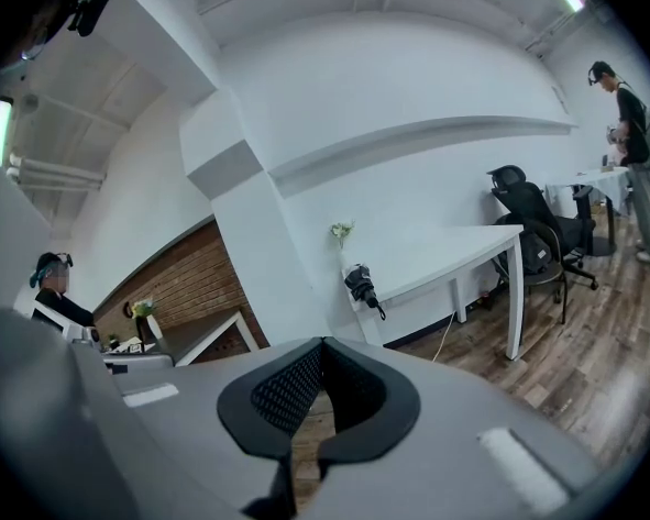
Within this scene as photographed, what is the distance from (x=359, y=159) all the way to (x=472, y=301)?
1398 mm

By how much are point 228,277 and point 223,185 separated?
66.8 centimetres

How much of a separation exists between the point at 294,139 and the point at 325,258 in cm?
77.1

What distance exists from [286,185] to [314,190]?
190 millimetres

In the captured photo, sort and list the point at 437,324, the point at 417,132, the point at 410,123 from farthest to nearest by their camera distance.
the point at 437,324, the point at 417,132, the point at 410,123

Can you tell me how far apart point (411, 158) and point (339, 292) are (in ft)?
3.456

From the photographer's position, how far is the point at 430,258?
0.598m

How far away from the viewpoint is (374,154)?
0.971 m

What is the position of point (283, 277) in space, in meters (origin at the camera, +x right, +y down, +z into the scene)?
(-0.237, 0.100, 0.922)

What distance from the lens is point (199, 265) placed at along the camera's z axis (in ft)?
3.784

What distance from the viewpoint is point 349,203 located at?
102.7 cm

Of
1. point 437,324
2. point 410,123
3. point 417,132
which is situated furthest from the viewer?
point 437,324

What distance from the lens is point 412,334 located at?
1140mm

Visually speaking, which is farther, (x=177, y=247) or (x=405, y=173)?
(x=177, y=247)

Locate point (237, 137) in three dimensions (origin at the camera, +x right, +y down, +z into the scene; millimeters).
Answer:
(-456, -635, 684)

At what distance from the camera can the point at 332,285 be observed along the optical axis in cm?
110.5

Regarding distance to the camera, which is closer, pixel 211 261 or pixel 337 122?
pixel 337 122

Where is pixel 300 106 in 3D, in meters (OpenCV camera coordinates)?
(-0.149, -0.971, 0.814)

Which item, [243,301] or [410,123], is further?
[243,301]

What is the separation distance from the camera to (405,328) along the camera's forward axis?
1.134 meters

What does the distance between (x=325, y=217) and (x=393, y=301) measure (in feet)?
2.345

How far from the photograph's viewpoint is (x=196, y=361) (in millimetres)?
1301

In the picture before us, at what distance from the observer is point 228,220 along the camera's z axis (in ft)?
2.940
